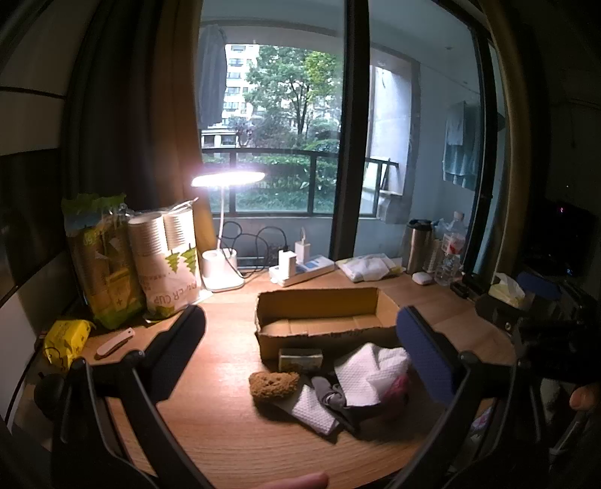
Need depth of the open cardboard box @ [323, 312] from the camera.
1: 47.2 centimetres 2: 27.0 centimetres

1

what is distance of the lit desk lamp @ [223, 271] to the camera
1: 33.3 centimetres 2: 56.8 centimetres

2

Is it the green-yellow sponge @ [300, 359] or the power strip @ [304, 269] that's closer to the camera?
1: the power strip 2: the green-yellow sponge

2

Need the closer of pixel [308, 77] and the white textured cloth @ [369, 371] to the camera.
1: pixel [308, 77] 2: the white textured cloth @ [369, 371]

2

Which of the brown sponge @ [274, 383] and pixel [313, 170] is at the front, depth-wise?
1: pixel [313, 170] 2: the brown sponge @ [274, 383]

2

